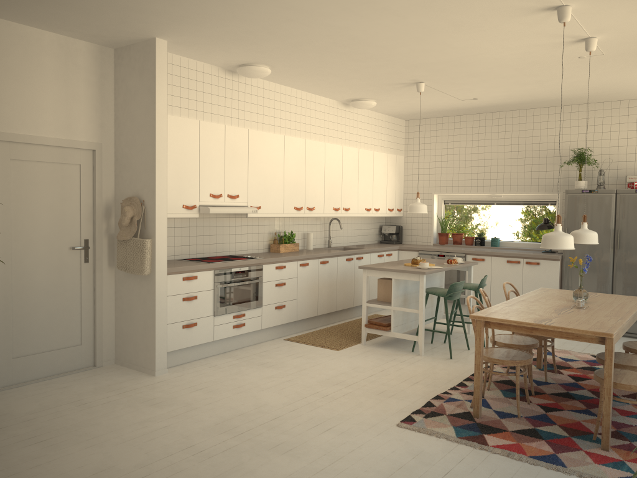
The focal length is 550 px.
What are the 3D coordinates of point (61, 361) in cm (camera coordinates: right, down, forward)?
(-222, 109, 478)

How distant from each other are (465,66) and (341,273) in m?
2.96

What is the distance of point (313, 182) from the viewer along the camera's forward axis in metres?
6.94

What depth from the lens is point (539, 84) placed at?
6.16m

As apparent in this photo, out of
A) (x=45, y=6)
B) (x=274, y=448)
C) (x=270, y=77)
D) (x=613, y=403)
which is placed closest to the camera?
(x=274, y=448)

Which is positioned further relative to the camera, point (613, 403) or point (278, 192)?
point (278, 192)

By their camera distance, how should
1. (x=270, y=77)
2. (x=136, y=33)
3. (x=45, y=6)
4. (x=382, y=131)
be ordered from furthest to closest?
(x=382, y=131)
(x=270, y=77)
(x=136, y=33)
(x=45, y=6)

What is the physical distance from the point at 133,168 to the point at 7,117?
1.04 metres

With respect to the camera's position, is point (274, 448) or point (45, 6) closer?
point (274, 448)

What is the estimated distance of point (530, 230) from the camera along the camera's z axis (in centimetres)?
784

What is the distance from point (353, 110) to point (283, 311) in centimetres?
305

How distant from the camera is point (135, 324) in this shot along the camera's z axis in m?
4.95

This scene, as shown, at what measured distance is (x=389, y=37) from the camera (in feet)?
14.9

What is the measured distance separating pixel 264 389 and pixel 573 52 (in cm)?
398

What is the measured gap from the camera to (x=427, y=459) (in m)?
3.28

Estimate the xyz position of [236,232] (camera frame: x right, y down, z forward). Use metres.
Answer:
(-0.94, -0.03, 6.36)

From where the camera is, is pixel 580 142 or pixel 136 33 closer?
pixel 136 33

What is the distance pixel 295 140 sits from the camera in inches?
260

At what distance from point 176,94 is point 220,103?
0.56m

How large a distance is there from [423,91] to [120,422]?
4.91 meters

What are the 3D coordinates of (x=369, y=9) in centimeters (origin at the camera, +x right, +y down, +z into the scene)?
(37, -160, 393)

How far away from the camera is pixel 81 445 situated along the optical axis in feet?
11.1

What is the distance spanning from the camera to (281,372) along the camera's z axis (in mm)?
4962
